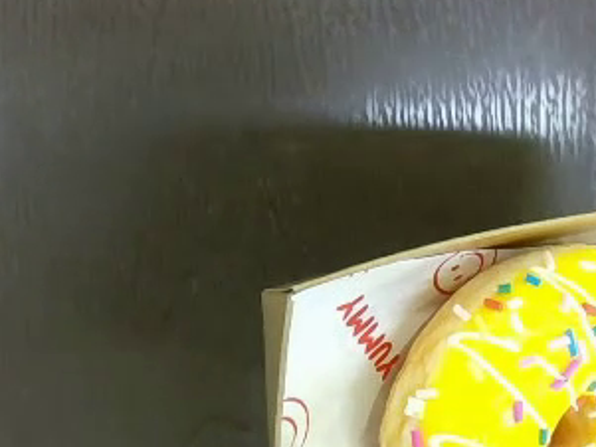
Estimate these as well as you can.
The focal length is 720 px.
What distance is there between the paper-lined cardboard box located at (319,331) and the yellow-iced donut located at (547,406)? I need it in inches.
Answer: 2.2
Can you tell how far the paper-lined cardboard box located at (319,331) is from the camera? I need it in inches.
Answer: 5.6
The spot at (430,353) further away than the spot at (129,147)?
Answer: No.
